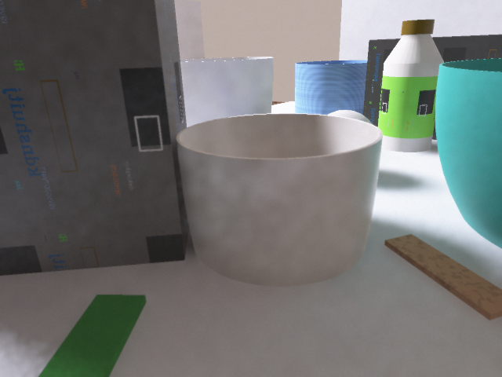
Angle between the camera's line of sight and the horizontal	21°
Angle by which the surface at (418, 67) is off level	89°
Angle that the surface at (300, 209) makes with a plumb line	2°
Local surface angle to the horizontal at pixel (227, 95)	87°
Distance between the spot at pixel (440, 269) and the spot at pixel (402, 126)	9.1 in
